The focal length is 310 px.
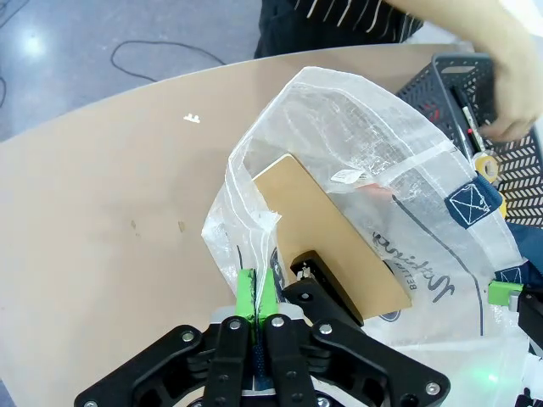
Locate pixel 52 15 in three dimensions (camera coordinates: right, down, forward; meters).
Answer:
(-1.194, -1.048, 1.123)

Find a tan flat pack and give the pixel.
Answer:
[331, 238]

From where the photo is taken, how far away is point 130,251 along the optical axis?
345 millimetres

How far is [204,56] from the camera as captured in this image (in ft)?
4.163

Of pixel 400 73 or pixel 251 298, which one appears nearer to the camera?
pixel 251 298

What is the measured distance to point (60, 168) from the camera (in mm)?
331

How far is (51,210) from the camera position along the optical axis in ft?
1.066

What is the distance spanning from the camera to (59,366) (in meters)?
0.308

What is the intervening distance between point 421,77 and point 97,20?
156.6 cm

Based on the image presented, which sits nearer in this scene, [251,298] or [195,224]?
[251,298]

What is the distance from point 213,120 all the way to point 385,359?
0.351m

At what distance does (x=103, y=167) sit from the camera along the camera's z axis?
1.130ft

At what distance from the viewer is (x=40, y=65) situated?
3.623 ft

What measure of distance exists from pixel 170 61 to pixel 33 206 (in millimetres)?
1139

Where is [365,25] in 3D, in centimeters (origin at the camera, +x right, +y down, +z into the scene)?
(16.4, -31.7, 45.4)

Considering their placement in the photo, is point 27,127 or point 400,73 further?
point 27,127

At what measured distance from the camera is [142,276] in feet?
1.136

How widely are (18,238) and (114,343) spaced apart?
193mm
